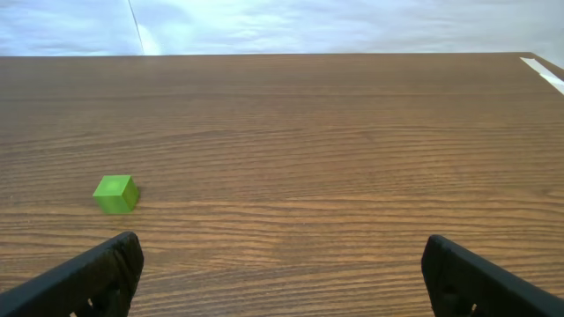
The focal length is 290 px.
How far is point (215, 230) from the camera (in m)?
0.263
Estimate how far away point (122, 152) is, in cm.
34.6
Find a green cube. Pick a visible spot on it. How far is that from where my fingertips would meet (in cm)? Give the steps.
Where the fingertips would meet: pixel (281, 250), depth ≈ 9.9 cm
Green cube: pixel (116, 194), depth ≈ 26.6 cm
Ahead = object depth − fingertip depth = 26.6 − 9.9 = 16.7 cm
Right of the fingertips ≈ -15.2 cm
Down from the fingertips ≈ 0.0 cm
Straight-line distance = √(ahead² + right² + down²) = √(16.7² + (-15.2)² + 0.0²) = 22.6 cm
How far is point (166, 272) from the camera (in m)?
0.232
